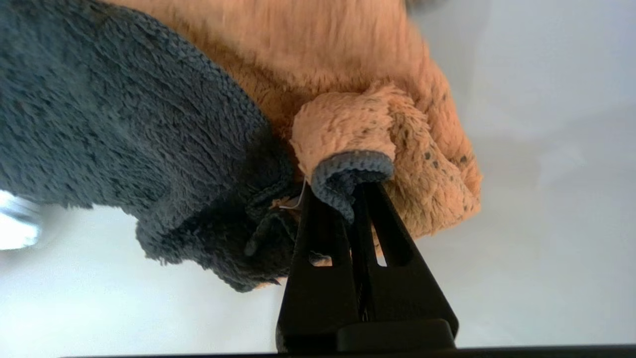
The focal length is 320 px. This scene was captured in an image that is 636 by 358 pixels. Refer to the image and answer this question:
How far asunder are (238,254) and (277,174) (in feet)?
0.12

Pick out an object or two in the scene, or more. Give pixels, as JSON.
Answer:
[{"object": "towel", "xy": [209, 124]}]

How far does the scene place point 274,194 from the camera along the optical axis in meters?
0.12

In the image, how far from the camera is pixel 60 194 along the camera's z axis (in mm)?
131

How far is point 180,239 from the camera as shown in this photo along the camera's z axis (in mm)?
130

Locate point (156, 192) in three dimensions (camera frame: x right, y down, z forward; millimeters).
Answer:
(-67, 5, 129)

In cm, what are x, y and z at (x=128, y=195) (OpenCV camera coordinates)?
(-7.9, 0.7, 13.1)

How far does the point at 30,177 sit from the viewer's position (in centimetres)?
12.6

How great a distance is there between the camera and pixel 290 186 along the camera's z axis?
127 mm

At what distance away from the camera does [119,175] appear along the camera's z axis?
4.99 inches

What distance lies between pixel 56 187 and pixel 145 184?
3.7 centimetres

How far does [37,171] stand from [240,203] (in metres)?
0.08

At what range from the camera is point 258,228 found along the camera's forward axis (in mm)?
126

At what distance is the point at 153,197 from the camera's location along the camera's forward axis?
13.1 cm
